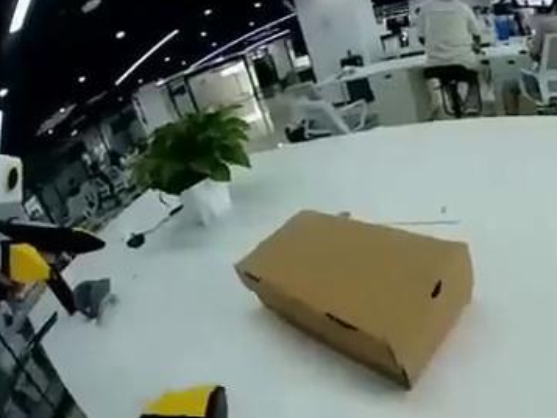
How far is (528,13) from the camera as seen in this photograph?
191.0 cm

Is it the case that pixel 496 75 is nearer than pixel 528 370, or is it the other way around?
pixel 528 370

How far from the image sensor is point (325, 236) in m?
0.45

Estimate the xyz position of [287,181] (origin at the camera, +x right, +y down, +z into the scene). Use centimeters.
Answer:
(2.7, -8.1, 98.8)

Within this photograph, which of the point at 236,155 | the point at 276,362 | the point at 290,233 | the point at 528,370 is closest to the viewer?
the point at 528,370

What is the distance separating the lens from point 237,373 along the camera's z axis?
42.1cm

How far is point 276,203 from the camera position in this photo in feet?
2.87

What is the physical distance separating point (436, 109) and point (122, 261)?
307.5cm

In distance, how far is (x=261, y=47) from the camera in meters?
5.62

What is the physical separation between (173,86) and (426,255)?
20.481ft

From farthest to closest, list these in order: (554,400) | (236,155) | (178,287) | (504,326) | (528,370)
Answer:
(236,155)
(178,287)
(504,326)
(528,370)
(554,400)

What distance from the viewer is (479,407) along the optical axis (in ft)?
0.76

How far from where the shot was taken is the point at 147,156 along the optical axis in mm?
879

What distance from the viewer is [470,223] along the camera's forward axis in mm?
479

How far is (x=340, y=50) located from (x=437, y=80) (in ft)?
9.38

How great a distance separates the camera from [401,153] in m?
0.85

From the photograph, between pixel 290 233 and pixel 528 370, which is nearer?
pixel 528 370

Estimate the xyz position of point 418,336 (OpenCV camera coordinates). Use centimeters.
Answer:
(12.9, 12.1, 27.2)

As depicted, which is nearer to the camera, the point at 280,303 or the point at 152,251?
the point at 280,303

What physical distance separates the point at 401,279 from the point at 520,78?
8.986 feet

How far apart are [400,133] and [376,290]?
832mm

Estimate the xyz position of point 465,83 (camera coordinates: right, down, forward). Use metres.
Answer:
(1.415, -1.073, 2.203)

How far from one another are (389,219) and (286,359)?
1.081 feet
